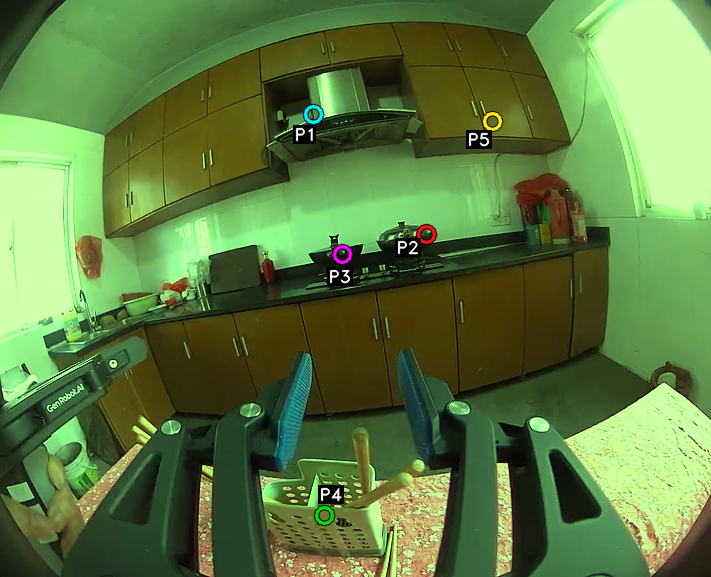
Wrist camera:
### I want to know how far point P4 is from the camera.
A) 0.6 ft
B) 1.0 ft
A

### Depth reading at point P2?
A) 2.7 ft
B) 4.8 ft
B

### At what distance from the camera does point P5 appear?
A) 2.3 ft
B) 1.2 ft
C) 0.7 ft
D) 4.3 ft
D

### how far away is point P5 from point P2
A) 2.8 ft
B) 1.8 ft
A

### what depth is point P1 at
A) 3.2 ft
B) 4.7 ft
B

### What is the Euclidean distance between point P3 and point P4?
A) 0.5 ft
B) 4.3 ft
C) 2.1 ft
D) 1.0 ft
B

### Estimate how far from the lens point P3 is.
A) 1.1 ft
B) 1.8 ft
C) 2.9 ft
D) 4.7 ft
D

